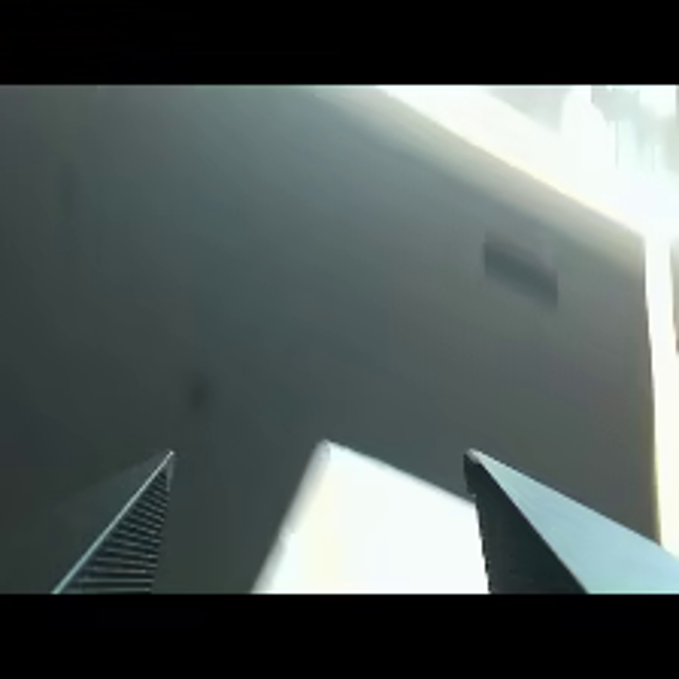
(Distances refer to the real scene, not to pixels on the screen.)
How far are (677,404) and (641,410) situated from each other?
42mm

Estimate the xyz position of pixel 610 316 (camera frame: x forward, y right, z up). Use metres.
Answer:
(0.644, 0.260, 0.031)

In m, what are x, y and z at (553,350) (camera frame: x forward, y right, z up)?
(0.597, 0.194, 0.001)

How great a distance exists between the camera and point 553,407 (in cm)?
56.4

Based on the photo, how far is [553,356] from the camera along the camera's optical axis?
593 millimetres

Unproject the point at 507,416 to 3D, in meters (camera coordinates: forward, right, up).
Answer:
(0.543, 0.142, -0.049)

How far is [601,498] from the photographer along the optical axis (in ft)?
1.752

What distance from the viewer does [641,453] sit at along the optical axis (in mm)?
570

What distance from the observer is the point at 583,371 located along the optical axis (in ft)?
1.956

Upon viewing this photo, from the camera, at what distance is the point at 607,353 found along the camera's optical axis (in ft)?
2.026

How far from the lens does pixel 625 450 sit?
56.7 cm

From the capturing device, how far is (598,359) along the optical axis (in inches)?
24.00

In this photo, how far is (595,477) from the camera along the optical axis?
0.543 m
